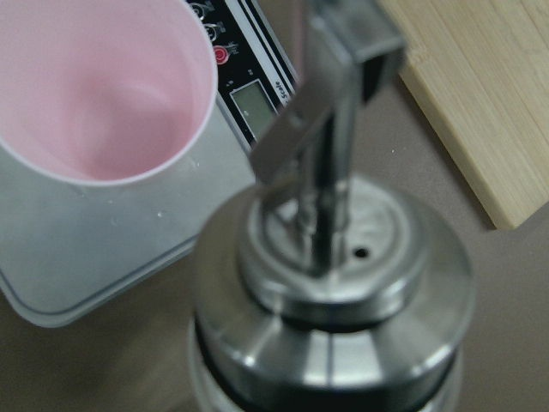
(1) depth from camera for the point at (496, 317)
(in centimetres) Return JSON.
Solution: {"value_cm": 29.7}
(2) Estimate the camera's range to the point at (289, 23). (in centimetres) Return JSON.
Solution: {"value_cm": 27.4}
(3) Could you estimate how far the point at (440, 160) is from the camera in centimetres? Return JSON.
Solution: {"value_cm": 29.4}
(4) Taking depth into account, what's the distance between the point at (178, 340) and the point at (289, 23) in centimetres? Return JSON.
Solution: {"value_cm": 22.3}
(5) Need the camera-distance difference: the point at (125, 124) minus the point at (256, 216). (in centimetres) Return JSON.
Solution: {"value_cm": 9.5}
